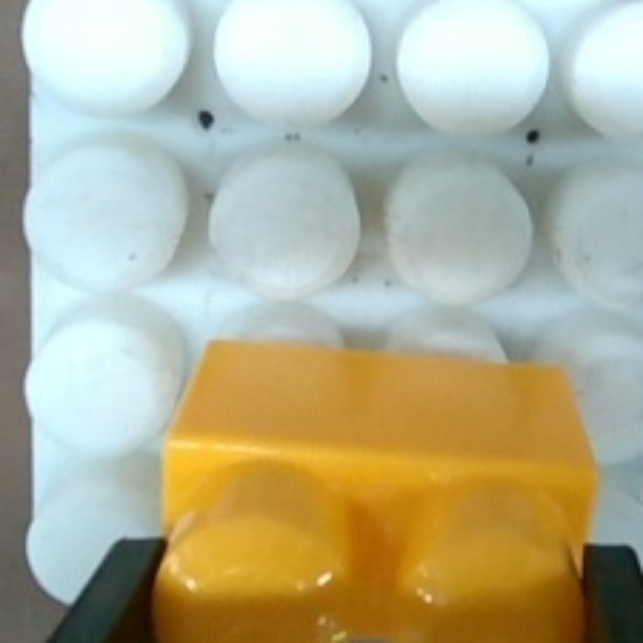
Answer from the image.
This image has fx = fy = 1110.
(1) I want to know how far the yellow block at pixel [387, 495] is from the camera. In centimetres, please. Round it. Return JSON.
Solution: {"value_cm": 16}
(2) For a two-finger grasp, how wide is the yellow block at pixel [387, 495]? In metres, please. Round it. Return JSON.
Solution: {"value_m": 0.06}
